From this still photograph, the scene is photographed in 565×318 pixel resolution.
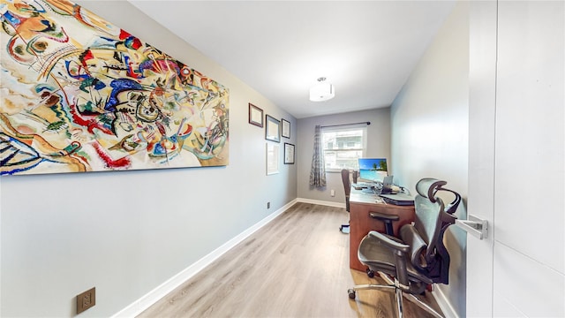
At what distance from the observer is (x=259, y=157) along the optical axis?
112 inches

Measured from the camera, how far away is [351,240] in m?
1.85

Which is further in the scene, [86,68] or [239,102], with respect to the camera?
[239,102]

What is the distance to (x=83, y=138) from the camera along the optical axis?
1026 millimetres

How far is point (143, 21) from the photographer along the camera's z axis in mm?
1348

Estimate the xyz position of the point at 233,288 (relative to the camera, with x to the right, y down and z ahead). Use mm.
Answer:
(-448, 1184, 1551)

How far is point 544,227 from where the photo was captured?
43 cm

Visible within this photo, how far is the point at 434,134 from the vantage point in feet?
5.17

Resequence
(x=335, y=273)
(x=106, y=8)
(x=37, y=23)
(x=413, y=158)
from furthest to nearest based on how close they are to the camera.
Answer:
(x=413, y=158)
(x=335, y=273)
(x=106, y=8)
(x=37, y=23)

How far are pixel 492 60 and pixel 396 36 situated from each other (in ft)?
4.26

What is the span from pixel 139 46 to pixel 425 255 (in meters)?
2.52

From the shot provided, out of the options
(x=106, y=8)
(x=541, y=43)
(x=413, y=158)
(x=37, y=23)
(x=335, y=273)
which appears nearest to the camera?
(x=541, y=43)

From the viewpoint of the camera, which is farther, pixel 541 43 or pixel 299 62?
pixel 299 62

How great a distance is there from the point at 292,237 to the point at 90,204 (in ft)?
7.17

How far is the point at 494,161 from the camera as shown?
0.59 meters

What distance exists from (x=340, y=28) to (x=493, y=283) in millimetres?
1815

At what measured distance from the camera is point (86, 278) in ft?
3.51

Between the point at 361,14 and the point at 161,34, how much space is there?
1.68m

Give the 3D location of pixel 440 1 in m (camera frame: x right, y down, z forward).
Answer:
(1.13, -1.13, 1.21)

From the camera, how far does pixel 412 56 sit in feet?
6.15

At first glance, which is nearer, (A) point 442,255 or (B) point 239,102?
(A) point 442,255

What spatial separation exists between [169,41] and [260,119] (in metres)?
1.56

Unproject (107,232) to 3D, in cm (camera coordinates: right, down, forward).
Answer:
(-118, 50, 114)
